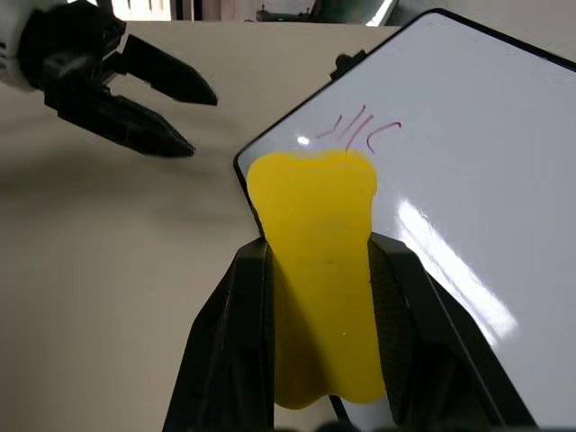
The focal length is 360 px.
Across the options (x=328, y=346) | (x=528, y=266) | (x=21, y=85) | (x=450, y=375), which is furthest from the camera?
(x=21, y=85)

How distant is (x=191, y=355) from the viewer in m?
0.063

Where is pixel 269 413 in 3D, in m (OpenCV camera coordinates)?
(-0.003, 0.038, 0.068)

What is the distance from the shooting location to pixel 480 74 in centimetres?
20.9

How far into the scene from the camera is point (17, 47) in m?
0.191

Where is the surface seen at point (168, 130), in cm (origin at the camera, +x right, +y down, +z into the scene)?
(-6.7, -5.0, 20.8)

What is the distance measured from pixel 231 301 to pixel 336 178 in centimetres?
4.5

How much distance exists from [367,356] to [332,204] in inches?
1.54

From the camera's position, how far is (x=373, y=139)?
8.82 inches

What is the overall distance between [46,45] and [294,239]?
201 millimetres

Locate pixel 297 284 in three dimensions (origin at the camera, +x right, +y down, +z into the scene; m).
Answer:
(0.004, 0.017, 0.090)

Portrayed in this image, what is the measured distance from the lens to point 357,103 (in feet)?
0.807

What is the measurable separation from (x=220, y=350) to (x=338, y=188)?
2.06 inches

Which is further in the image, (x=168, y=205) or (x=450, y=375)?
(x=168, y=205)

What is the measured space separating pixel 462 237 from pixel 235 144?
0.658 ft

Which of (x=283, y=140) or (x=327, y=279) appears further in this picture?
(x=283, y=140)

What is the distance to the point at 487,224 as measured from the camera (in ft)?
0.551

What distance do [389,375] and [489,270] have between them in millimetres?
107

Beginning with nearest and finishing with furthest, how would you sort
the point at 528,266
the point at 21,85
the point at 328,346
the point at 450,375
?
the point at 450,375 → the point at 328,346 → the point at 528,266 → the point at 21,85

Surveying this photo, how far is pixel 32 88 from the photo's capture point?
0.697ft

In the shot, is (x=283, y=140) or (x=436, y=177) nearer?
(x=436, y=177)

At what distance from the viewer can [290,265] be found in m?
0.091

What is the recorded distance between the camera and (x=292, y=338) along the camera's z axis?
0.088 meters
